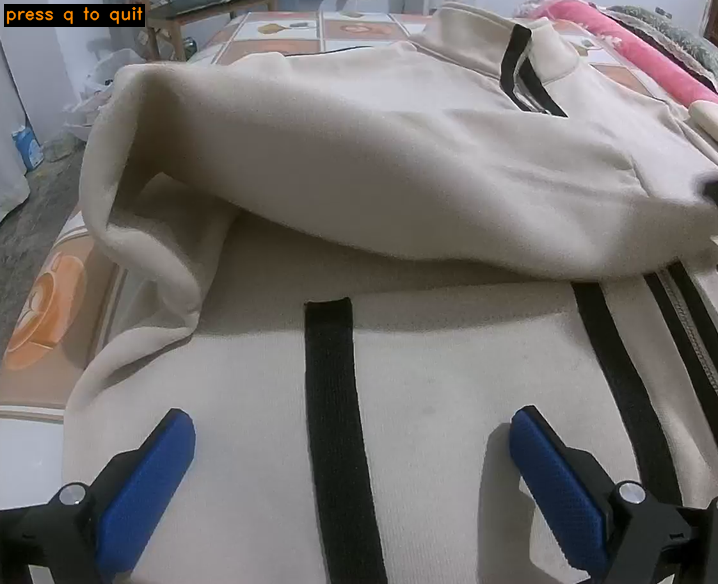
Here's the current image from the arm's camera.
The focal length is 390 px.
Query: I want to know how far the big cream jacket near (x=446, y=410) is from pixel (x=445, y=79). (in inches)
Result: ~9.8 inches
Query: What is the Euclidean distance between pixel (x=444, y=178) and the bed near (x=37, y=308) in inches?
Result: ~7.2 inches
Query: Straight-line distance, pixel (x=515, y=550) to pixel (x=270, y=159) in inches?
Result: ~5.3 inches
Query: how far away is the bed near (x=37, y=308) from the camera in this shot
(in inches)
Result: ~5.5 inches
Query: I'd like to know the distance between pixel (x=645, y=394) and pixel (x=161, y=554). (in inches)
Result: ~6.5 inches
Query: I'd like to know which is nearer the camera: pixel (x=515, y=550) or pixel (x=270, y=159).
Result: pixel (x=515, y=550)
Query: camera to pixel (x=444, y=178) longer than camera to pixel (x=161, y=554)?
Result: yes
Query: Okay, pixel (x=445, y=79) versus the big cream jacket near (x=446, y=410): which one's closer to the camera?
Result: the big cream jacket near (x=446, y=410)
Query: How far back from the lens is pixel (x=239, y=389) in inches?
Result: ~4.5 inches
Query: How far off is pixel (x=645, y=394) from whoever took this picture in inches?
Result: ~4.4 inches
